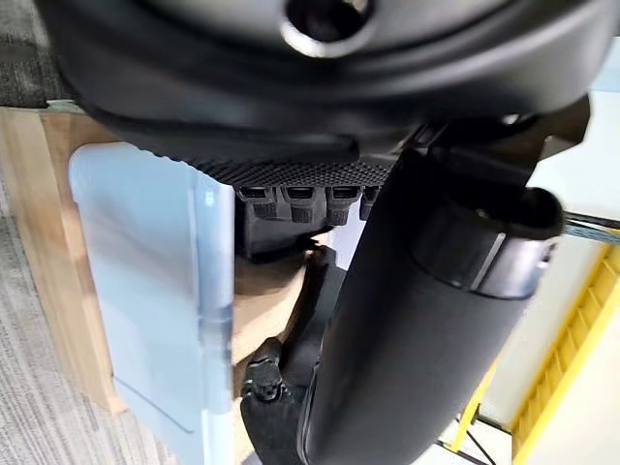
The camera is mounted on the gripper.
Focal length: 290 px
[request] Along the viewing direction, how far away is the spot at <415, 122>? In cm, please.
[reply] 5.0 cm.
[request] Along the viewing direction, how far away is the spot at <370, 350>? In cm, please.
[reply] 7.4 cm.
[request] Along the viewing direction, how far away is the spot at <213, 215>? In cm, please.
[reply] 25.5 cm.
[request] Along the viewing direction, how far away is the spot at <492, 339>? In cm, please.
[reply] 6.6 cm.
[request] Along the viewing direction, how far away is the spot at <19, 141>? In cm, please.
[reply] 41.3 cm.
